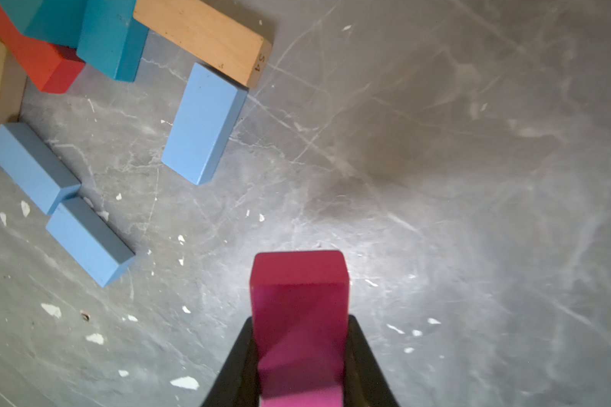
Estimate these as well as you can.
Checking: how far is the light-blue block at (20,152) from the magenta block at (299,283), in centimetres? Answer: 23.0 cm
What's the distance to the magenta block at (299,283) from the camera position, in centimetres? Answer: 7.2 cm
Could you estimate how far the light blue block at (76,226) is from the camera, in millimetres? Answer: 186 mm
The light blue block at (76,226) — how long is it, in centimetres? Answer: 6.3 cm
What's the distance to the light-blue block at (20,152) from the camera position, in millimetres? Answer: 184 mm
